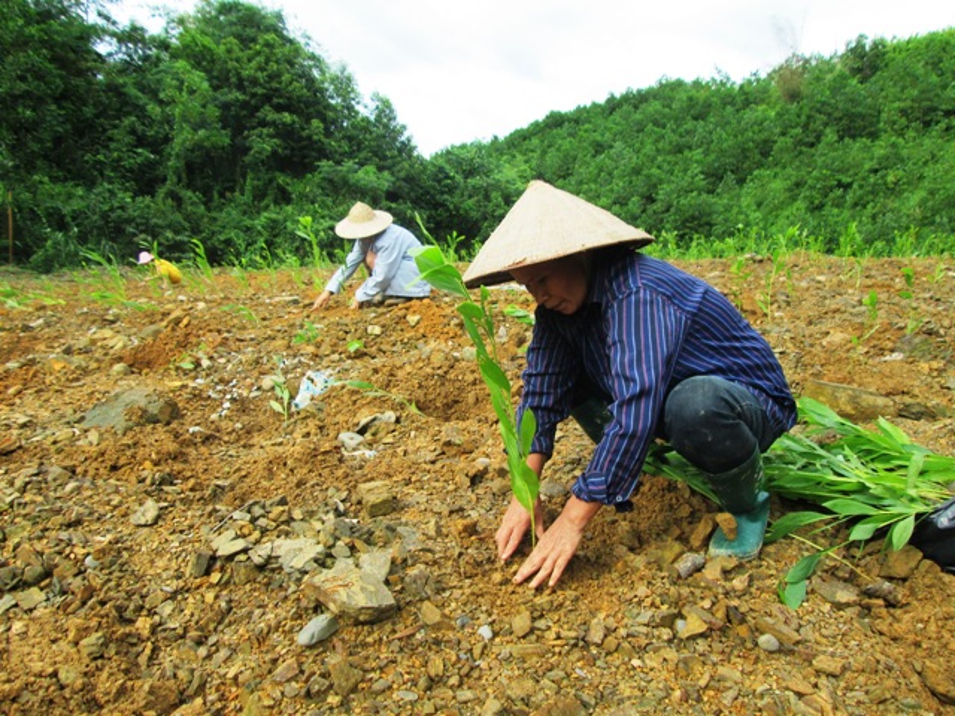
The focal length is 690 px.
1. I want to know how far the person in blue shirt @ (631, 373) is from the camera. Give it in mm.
1480 mm
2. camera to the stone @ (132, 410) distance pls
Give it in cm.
244.6 cm
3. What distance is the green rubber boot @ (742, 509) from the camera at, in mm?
1697 mm
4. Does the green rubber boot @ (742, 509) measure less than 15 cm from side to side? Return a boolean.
True
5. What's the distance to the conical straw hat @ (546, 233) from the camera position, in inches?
60.3 in
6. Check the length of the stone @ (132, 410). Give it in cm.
33.4 cm
